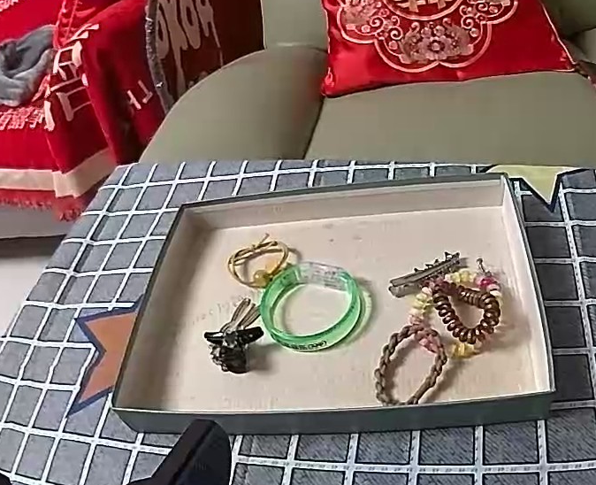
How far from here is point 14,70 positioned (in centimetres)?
120.3

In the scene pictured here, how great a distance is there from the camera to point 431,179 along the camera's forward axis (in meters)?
0.445

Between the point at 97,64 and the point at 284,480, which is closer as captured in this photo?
the point at 284,480

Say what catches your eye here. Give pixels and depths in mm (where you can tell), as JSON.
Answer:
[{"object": "brown coil tie", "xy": [468, 314]}, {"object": "braided bracelet", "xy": [410, 362]}, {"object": "metal hair clip", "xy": [426, 275], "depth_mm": 397}, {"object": "yellow hair tie", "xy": [258, 257]}, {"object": "green bangle", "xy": [317, 309]}, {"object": "black clip", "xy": [233, 343], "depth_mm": 375}]

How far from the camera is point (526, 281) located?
1.172ft

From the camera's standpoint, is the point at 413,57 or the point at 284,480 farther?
the point at 413,57

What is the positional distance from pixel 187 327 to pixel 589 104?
1.976 ft

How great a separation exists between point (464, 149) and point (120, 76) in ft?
2.058

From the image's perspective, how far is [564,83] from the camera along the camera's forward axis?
721 mm

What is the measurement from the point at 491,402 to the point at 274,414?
0.425 feet

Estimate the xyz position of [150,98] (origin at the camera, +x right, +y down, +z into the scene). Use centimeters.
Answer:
(-27.7, -26.0, 95.1)

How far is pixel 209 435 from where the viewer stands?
0.112 metres

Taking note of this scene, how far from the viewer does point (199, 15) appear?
1187 mm

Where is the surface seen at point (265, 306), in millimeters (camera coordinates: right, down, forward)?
(-25, 47, 406)

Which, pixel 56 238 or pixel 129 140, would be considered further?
pixel 56 238

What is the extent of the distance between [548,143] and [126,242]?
1.672 feet

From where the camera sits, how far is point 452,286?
37.7 centimetres

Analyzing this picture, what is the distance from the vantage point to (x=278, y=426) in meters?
0.330
